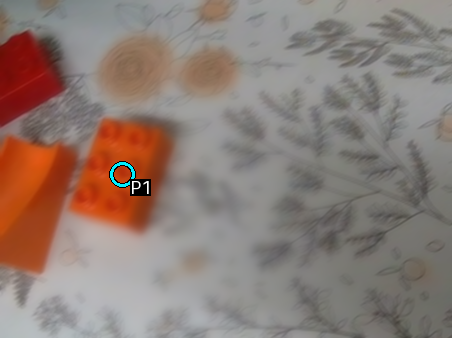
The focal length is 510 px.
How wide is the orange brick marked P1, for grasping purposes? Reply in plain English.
Best guess: 3.6 cm.
